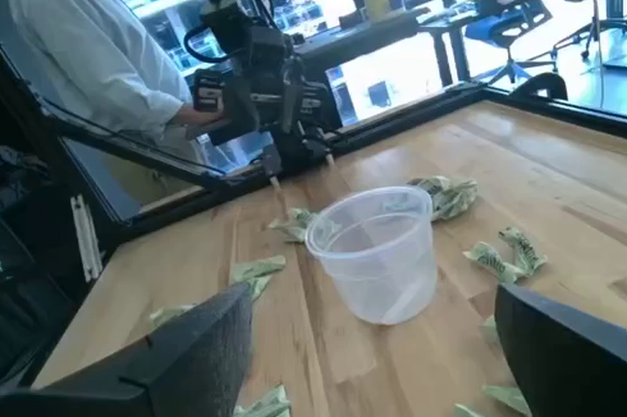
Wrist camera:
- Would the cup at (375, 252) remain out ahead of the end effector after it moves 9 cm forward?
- Yes
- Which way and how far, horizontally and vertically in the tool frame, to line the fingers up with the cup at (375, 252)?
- Right by 1.2 cm / down by 6.3 cm
